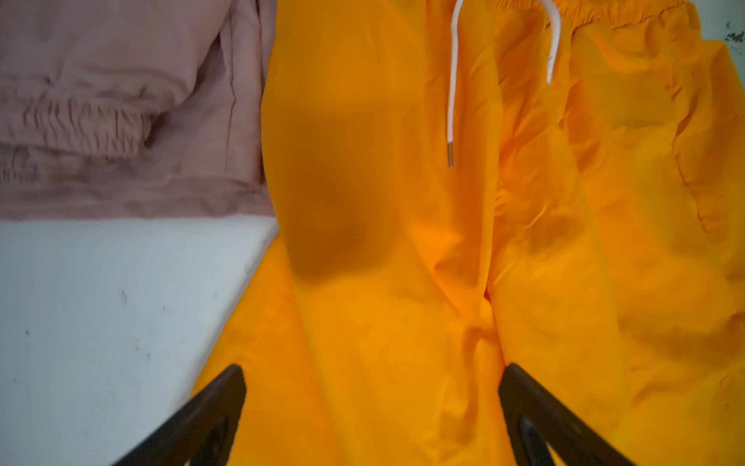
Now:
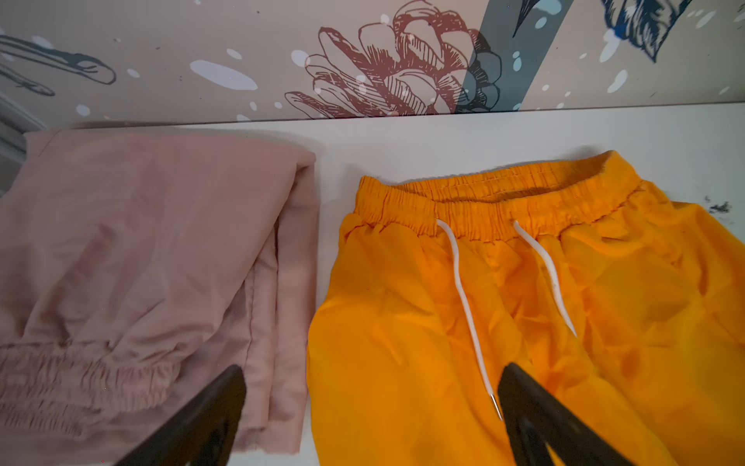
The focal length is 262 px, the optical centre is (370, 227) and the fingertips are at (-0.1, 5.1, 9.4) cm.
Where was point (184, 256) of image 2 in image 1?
out of view
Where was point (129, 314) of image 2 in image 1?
[67, 35]
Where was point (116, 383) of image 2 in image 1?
[70, 117]
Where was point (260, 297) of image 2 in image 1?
[242, 54]
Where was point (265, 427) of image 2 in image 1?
[257, 190]
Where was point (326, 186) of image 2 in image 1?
out of view
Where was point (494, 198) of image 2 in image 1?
out of view
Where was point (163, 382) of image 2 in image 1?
[131, 131]
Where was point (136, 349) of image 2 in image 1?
[88, 78]
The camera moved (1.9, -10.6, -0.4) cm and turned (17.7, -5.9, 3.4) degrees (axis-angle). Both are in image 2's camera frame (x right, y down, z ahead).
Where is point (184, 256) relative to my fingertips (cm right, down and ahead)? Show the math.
In image 1: out of view, so can't triangulate
Depth by eye ≈ 21.4 cm
Right of the camera = (x - centre x) · depth / focal length = (184 - 370) · 21.4 / 262 = -15.2 cm
Down from the camera = (y - centre y) · depth / focal length = (256 - 227) · 21.4 / 262 = 2.4 cm
From the fingertips = (right, down, depth) - fingertips = (-15.2, 2.4, 21.4) - (-0.1, 5.1, 9.4) = (-15.1, -2.7, 12.0) cm
Would closing now pinch that exact spot? no
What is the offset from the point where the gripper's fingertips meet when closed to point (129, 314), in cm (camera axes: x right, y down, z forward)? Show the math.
In image 1: (67, 35)
Lens distortion: small, but non-square pixels can throw off triangulation
Depth by eye ≈ 20.4 cm
Right of the camera ≈ -18.9 cm
Down from the camera ≈ 6.4 cm
From the fingertips = (right, down, depth) - fingertips = (-18.9, 6.4, 20.4) - (-0.1, 5.1, 9.4) = (-18.8, 1.3, 11.0) cm
Would closing now pinch that exact spot? no
